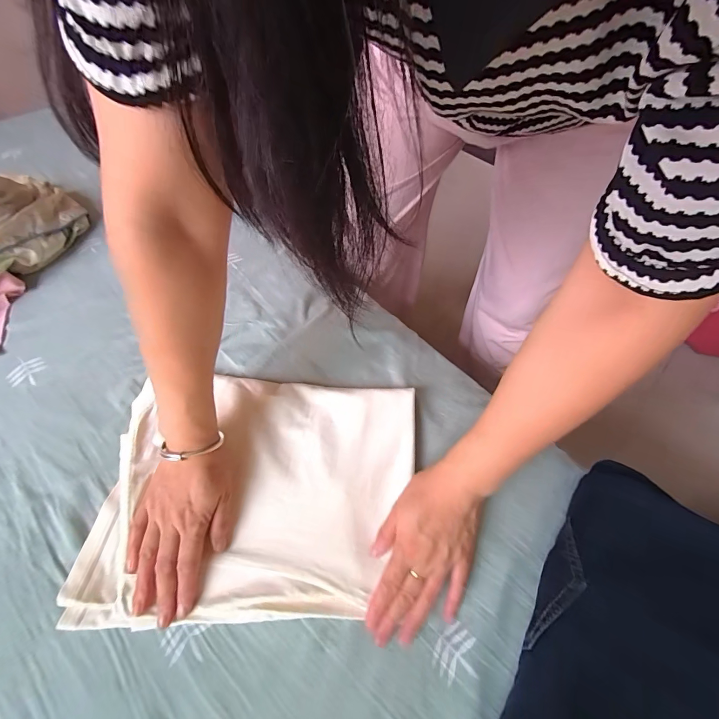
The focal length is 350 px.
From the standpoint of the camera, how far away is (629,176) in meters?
0.183

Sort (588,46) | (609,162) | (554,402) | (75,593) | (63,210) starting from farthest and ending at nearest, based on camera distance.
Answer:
(63,210)
(609,162)
(75,593)
(554,402)
(588,46)

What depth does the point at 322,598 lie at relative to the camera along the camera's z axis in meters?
0.330

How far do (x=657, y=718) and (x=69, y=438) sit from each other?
623mm

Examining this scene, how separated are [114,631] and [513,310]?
0.624 meters

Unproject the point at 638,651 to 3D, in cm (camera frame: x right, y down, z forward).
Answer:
(23.6, 24.7, 29.3)

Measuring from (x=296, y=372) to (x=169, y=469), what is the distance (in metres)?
0.187

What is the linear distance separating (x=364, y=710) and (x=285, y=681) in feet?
0.234

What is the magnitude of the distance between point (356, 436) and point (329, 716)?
0.242 meters

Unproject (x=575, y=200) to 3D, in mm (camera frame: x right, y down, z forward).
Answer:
(292, -215, 470)

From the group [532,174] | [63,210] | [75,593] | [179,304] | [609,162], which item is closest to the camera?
[179,304]

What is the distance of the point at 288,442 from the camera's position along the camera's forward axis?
1.341ft

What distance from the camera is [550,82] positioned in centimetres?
19.4

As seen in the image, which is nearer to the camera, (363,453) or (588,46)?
(588,46)

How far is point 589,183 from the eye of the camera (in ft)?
1.494

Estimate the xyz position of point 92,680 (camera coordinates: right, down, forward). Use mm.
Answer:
(-231, 279, 301)

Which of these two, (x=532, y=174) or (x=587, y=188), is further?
(x=532, y=174)

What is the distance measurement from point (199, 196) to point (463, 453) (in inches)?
11.66

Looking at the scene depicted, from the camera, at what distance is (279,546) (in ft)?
1.147

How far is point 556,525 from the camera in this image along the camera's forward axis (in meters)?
0.377

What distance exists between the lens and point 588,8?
0.154 meters

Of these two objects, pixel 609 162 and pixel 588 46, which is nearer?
pixel 588 46

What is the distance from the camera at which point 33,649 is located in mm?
306
